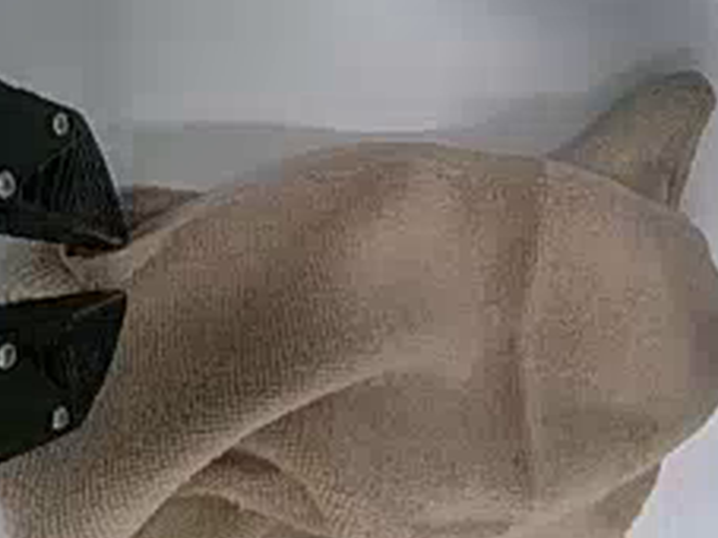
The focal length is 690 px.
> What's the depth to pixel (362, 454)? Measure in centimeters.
About 22.8 centimeters.
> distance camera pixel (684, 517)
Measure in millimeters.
About 417 millimeters.
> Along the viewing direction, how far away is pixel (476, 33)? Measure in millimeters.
About 275 millimeters.
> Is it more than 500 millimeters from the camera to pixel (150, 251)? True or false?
False.
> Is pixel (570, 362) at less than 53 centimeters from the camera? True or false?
True.
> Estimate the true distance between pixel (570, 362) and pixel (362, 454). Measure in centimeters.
About 10.4 centimeters.
